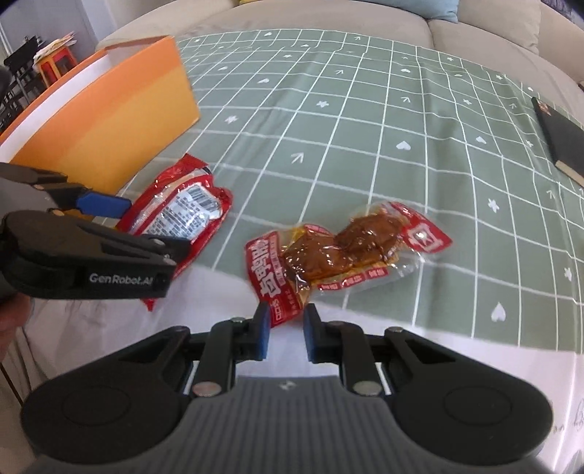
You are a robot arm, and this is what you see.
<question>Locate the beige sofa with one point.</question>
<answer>(328, 18)</answer>
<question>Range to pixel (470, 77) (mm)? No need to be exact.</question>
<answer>322</answer>
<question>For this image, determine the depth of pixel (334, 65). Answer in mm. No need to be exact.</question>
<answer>341</answer>
